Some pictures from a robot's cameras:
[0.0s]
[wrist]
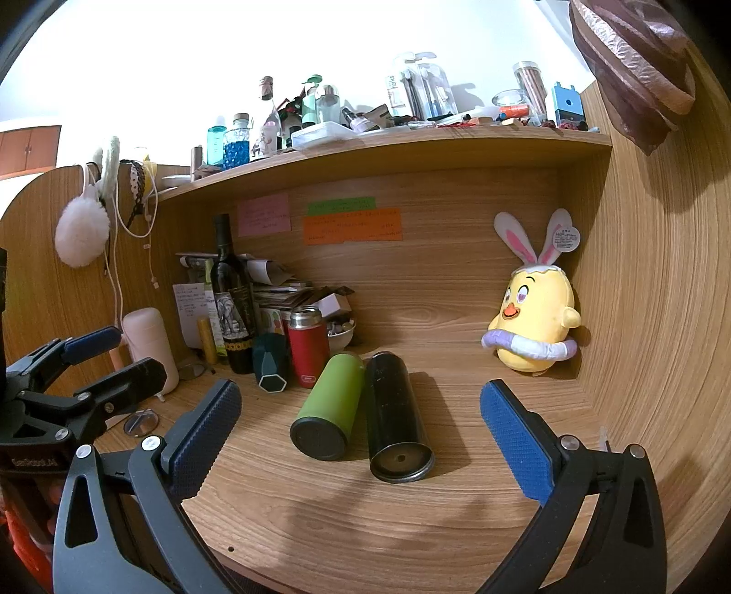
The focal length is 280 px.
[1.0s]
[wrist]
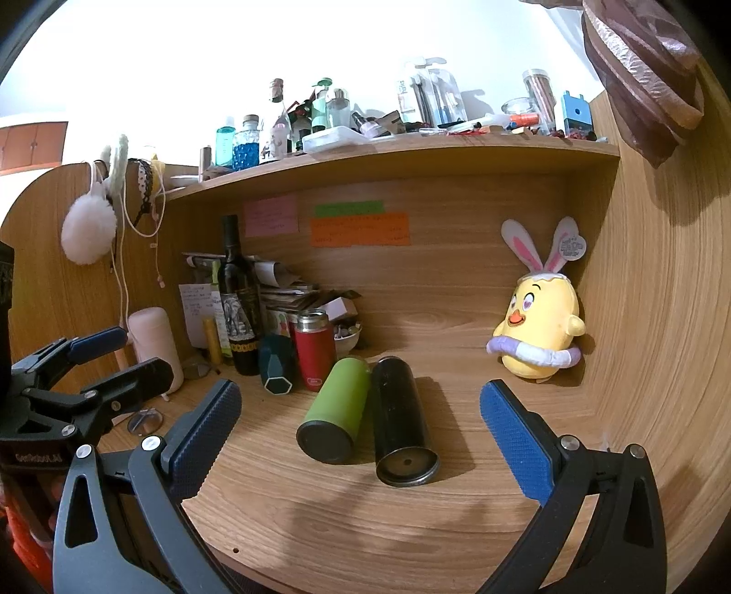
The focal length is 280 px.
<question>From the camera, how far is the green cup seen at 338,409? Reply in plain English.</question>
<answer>In camera coordinates, the green cup seen at 338,409 has a depth of 30.1 cm.</answer>
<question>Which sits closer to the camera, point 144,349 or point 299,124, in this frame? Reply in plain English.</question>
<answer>Point 144,349 and point 299,124 differ in depth, and the closer of them is point 144,349.</answer>
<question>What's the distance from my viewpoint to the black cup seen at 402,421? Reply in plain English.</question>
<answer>The camera's distance to the black cup seen at 402,421 comes out to 27.4 cm.</answer>
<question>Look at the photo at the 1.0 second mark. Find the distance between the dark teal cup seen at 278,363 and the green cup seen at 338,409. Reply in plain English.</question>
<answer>The real-world distance between the dark teal cup seen at 278,363 and the green cup seen at 338,409 is approximately 17.0 cm.</answer>
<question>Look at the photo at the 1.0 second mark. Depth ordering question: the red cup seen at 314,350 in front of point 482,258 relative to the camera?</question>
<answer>yes</answer>
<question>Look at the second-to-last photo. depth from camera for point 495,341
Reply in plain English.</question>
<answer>Point 495,341 has a depth from the camera of 39.5 cm.</answer>
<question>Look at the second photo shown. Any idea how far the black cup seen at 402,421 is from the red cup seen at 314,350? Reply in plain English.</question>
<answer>From the black cup seen at 402,421 to the red cup seen at 314,350 it is 19.0 cm.</answer>
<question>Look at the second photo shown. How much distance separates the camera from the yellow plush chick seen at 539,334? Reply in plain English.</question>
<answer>Seen from the camera, the yellow plush chick seen at 539,334 lies at a depth of 35.4 cm.</answer>
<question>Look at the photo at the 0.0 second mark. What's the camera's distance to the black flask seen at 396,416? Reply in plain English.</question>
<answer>Measured from the camera, the black flask seen at 396,416 is 27.4 cm away.</answer>
